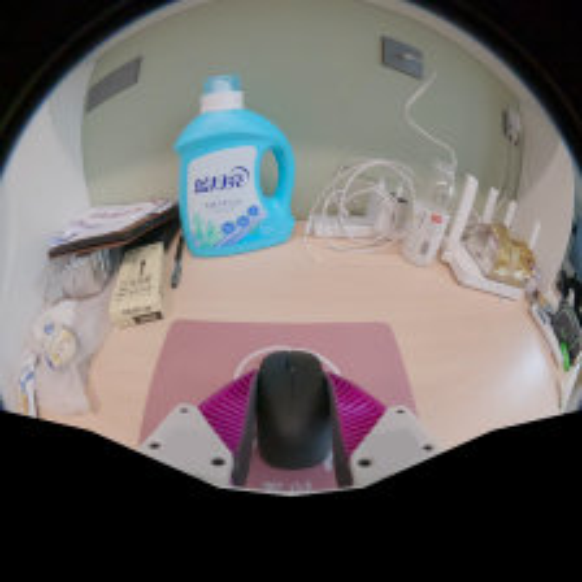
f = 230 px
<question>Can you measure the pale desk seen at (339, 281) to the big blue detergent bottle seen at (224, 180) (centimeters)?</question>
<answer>20.7 cm</answer>
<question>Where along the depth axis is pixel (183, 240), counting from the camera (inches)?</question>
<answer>14.7 in</answer>
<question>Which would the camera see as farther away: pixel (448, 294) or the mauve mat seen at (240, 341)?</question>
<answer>Pixel (448, 294)</answer>
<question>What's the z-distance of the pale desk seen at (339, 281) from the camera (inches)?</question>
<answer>12.2 in</answer>
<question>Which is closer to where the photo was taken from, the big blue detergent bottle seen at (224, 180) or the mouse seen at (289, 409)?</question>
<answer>The mouse</answer>
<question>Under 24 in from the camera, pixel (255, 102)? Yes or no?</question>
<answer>Yes</answer>
